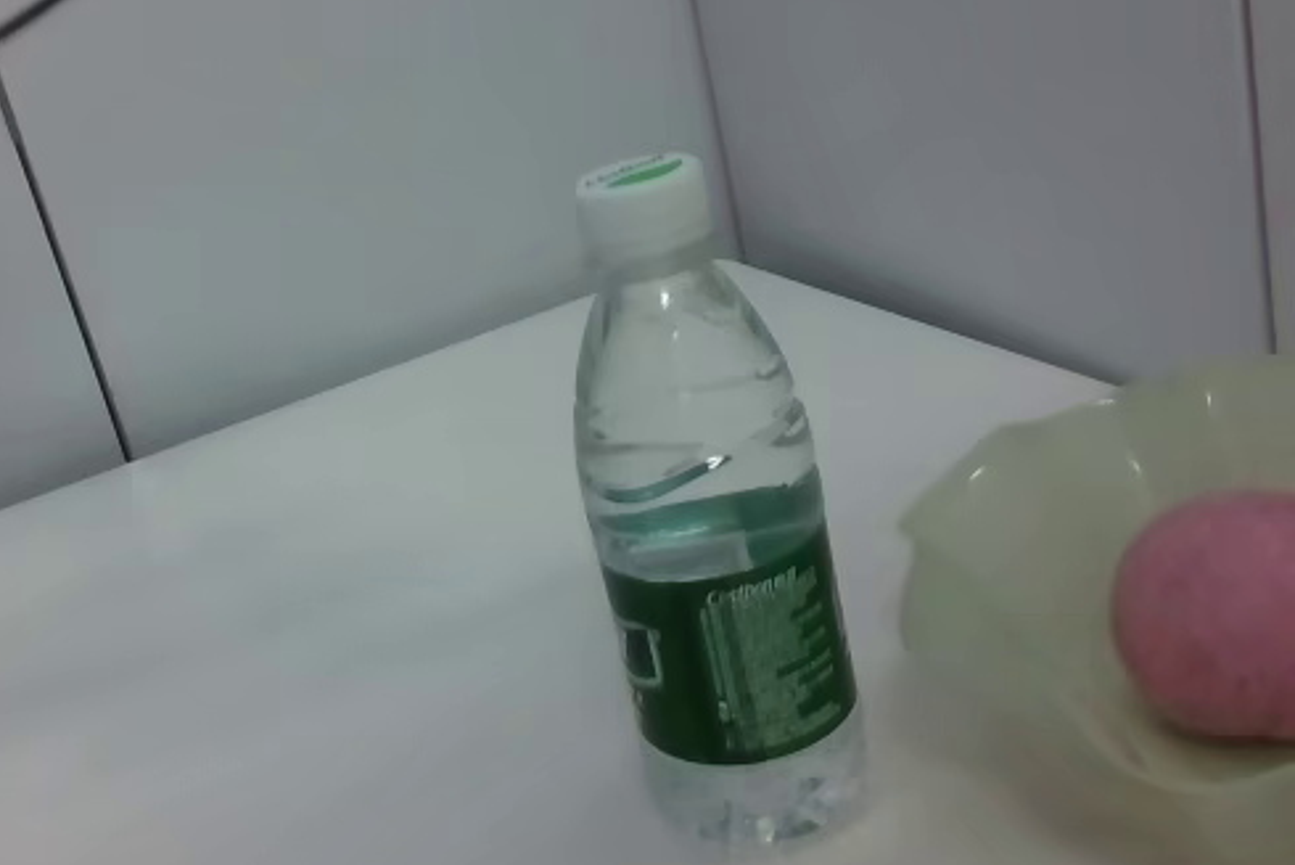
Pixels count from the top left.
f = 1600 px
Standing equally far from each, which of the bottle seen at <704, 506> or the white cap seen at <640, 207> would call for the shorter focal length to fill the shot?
the bottle
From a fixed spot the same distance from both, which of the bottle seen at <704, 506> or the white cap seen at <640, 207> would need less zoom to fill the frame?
the bottle
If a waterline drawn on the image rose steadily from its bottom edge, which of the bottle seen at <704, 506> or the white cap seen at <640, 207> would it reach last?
the white cap
